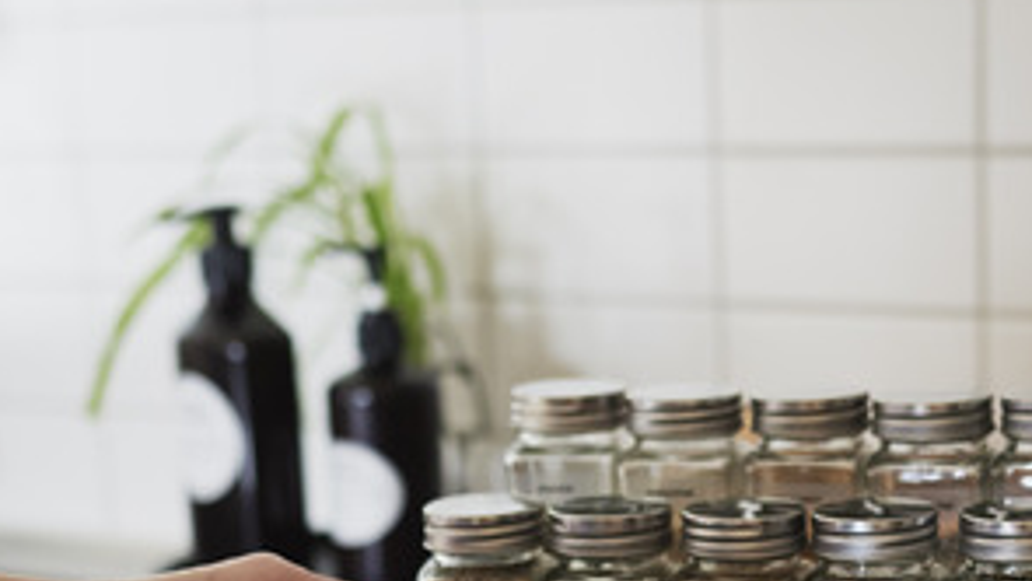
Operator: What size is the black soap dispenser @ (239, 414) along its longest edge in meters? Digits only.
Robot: 0.16
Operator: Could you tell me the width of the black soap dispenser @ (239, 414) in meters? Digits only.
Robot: 0.06
